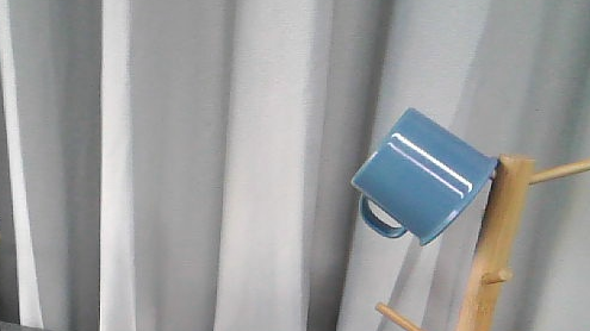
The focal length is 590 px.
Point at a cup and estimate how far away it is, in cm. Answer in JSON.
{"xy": [422, 175], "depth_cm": 37.2}
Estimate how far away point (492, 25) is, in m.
0.472
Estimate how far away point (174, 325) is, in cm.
68.5
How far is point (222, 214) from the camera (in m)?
0.614
